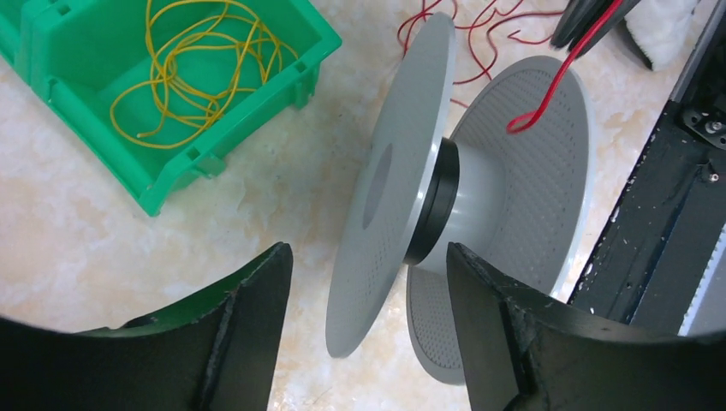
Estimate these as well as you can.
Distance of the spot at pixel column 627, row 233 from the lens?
Somewhere near 369 mm.
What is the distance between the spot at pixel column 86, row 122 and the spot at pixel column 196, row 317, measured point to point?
248 mm
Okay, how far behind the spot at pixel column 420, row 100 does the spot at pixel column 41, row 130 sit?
Just about 126 mm.
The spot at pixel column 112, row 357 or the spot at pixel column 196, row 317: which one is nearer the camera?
The spot at pixel column 112, row 357, by the look of it.
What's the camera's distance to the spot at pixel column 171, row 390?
Roughly 61 mm.
